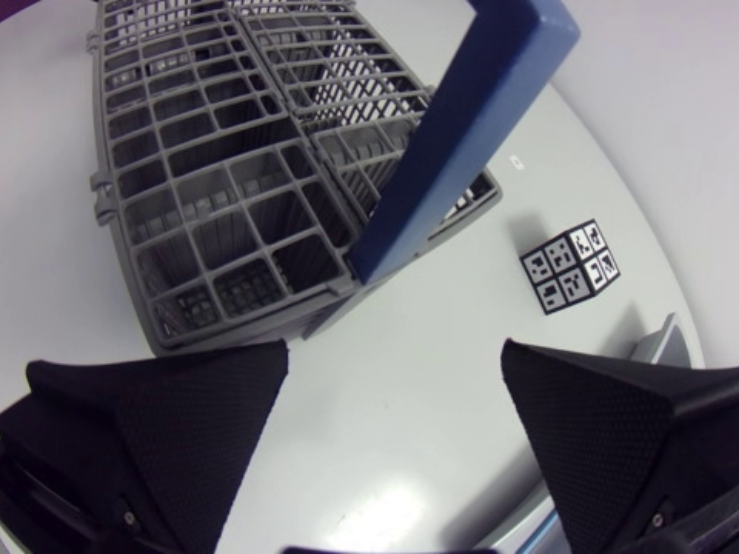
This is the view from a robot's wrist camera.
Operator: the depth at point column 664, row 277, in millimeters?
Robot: About 416 mm from the camera.
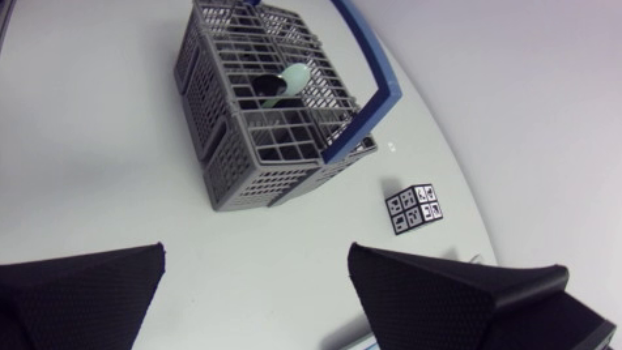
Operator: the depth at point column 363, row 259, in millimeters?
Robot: About 93 mm from the camera.
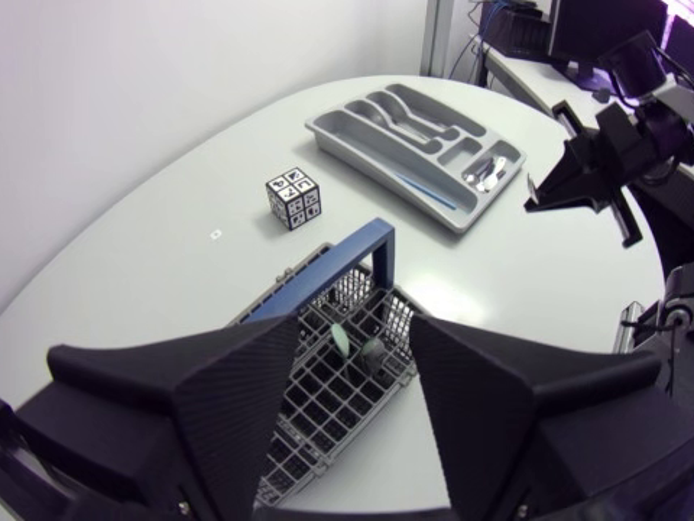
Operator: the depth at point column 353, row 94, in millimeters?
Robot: About 762 mm from the camera.
